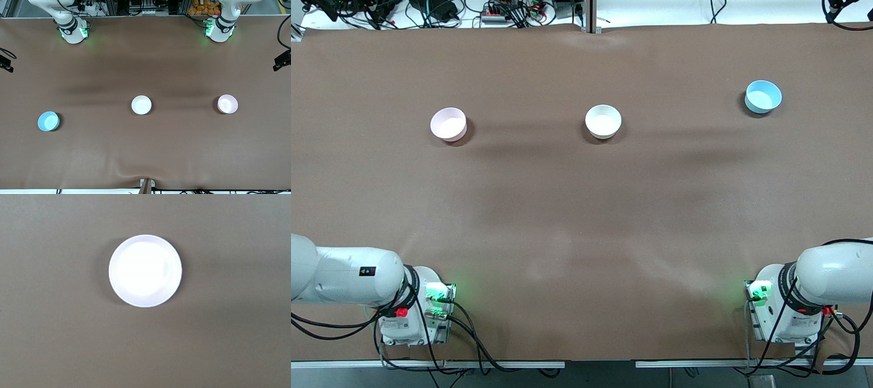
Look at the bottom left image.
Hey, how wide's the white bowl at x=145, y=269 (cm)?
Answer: 12.7 centimeters, roughly.
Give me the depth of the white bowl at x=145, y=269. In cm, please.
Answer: Somewhere near 60.0 centimeters.
